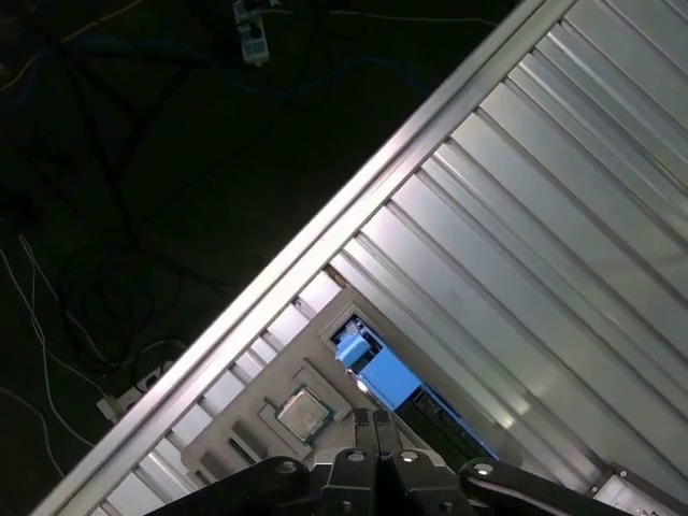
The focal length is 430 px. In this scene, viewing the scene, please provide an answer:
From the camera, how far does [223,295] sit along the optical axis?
119.3cm

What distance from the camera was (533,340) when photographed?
1.238 feet

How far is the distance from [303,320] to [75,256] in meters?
1.099

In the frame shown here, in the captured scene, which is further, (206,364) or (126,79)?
(126,79)

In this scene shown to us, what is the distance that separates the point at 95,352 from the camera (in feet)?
3.904

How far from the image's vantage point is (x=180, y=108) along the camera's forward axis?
1.208 metres

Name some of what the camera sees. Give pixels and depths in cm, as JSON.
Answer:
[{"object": "disk", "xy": [389, 378], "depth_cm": 21.5}, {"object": "grey holder", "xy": [270, 401], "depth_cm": 35.7}, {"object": "desk", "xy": [538, 215], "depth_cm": 38.4}]

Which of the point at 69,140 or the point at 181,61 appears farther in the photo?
the point at 69,140

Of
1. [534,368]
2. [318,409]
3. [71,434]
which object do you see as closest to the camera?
[318,409]

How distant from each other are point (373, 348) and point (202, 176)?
110.6 centimetres

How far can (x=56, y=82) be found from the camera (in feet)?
3.950

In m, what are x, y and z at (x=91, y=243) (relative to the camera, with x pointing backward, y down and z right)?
(-1.195, -0.057, -0.715)

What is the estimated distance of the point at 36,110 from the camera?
3.940 feet

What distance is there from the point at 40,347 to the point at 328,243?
120.0cm

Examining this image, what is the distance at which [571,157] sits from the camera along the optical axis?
388 millimetres

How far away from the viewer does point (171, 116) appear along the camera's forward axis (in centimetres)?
120.7

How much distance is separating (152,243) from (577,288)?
1113mm

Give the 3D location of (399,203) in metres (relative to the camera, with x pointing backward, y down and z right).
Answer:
(-0.382, -0.054, 0.050)
